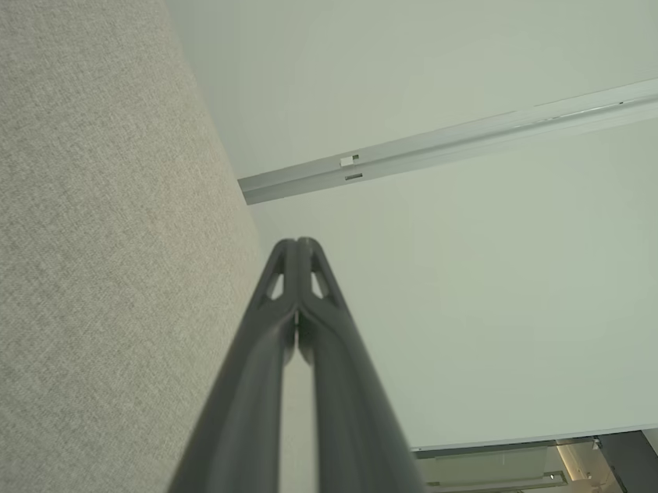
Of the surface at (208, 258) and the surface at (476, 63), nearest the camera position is the surface at (208, 258).
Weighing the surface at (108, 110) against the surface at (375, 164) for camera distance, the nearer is the surface at (108, 110).
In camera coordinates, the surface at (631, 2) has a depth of 21.7 inches.
